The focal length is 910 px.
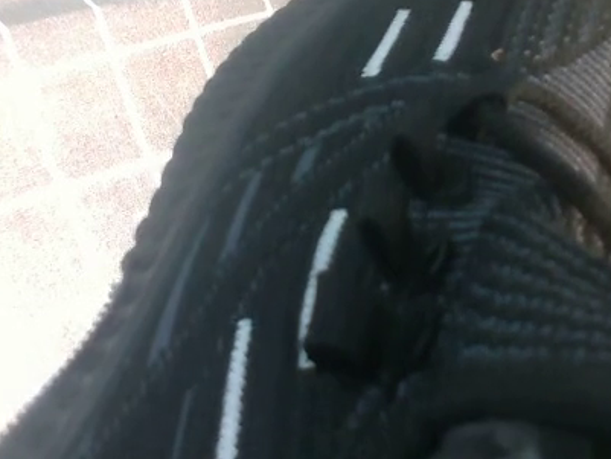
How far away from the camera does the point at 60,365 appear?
37.2 centimetres

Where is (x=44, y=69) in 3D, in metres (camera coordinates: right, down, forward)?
(-0.110, -0.068, 0.389)

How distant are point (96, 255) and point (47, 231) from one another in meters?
0.022

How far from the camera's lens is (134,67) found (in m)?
0.404

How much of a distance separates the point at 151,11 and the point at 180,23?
0.014 m

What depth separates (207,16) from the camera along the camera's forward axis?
1.386 feet

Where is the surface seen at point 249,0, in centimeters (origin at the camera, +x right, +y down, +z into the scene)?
(-2.7, -10.8, 43.2)

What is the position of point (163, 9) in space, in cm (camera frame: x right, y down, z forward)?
(-6.4, -9.9, 41.5)

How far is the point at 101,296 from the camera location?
15.08 inches

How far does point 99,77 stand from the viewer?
398mm

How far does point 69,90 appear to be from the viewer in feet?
1.285

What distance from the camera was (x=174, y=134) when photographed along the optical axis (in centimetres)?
40.8

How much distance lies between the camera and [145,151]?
1.314 feet

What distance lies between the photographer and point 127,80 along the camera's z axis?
40.2 centimetres
